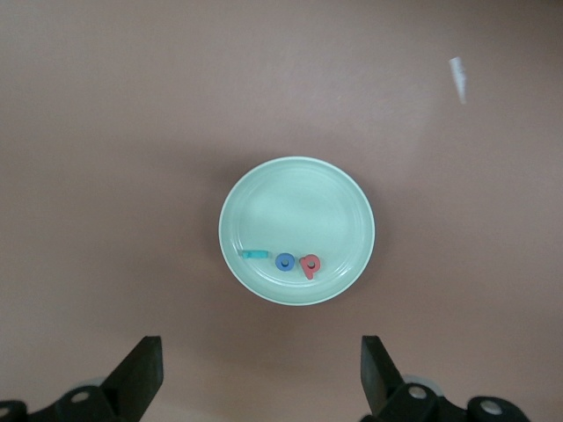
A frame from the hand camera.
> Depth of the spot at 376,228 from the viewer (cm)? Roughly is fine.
About 45 centimeters
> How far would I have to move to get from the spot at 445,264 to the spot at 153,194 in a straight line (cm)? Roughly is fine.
About 40 centimeters
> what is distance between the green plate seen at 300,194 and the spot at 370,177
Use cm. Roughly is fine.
About 9 centimeters
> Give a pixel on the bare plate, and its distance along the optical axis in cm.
Bare plate not found
